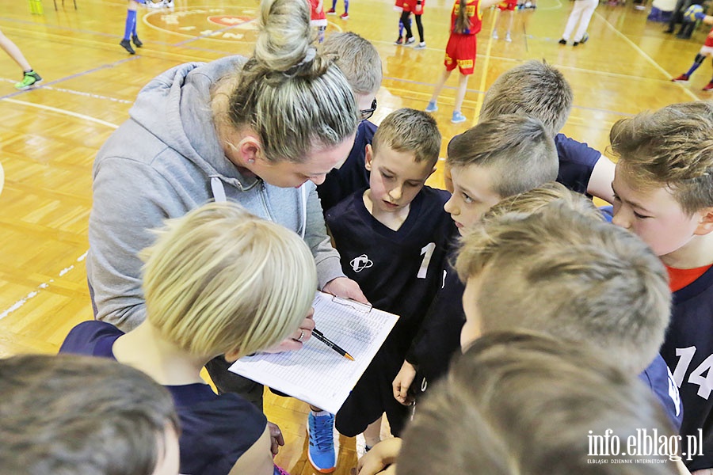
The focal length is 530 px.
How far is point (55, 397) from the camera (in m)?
0.46
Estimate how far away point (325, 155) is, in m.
0.91
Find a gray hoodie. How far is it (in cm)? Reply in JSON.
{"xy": [177, 184], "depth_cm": 91.9}
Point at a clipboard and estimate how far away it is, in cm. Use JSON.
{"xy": [320, 359], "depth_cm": 98.2}
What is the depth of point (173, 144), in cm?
91.5
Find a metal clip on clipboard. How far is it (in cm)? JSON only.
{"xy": [352, 304], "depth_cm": 111.6}
